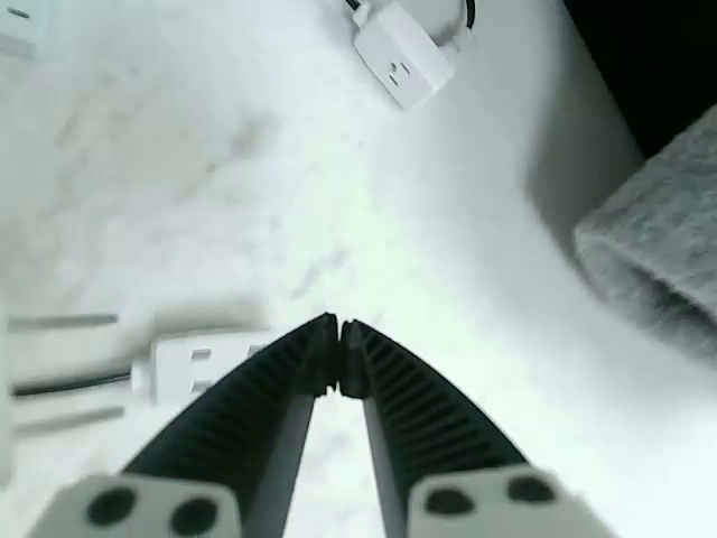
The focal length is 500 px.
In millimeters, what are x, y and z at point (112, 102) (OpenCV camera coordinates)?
(-117, -76, 232)

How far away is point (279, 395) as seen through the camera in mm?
103

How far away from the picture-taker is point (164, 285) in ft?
0.74

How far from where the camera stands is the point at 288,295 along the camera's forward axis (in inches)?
9.89

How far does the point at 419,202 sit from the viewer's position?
0.30m

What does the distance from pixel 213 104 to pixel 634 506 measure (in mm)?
352

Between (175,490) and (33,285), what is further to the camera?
(33,285)

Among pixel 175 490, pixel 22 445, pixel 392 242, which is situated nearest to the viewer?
pixel 175 490

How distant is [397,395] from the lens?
103mm

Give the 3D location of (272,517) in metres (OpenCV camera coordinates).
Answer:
(-0.017, 0.044, 0.089)

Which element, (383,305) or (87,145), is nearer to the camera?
(87,145)

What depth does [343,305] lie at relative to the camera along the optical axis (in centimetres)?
26.3

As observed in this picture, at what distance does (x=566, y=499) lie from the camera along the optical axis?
0.241 ft

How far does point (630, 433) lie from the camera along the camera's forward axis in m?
0.34

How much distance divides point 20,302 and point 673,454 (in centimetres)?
40.2

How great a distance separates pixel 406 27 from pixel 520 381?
21.6 centimetres

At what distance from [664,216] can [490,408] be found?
137mm
